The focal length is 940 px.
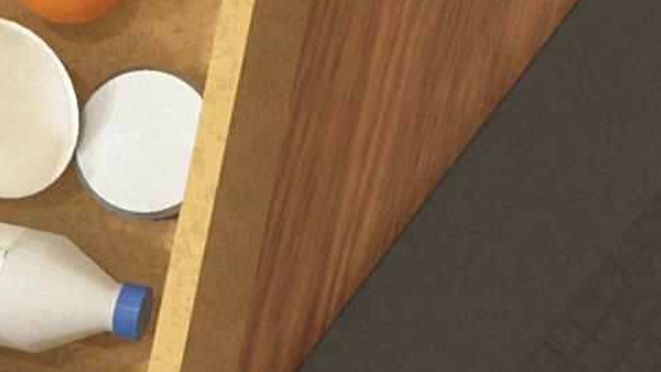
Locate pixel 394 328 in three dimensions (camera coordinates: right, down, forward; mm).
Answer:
(36, 80, 524)

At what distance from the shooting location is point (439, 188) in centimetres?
52.7

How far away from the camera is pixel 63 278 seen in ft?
1.608

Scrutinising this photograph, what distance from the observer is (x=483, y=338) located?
521 mm

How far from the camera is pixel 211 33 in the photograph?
21.57 inches

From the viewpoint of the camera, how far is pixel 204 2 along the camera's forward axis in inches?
21.62

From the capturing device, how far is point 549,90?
0.527 m

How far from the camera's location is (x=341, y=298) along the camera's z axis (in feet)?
1.769

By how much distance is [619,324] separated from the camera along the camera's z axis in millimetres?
516

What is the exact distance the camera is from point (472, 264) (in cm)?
52.4
